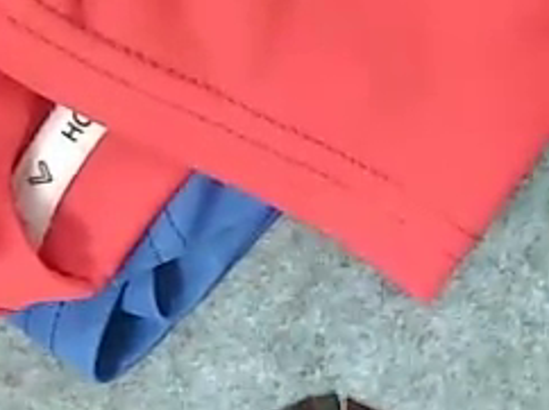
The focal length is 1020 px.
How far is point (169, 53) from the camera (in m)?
0.18
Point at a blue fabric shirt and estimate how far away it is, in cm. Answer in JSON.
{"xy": [207, 229], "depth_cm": 20.8}
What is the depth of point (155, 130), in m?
0.19
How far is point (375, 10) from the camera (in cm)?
19.1
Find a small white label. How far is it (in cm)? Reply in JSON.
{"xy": [71, 134], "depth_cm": 19.3}
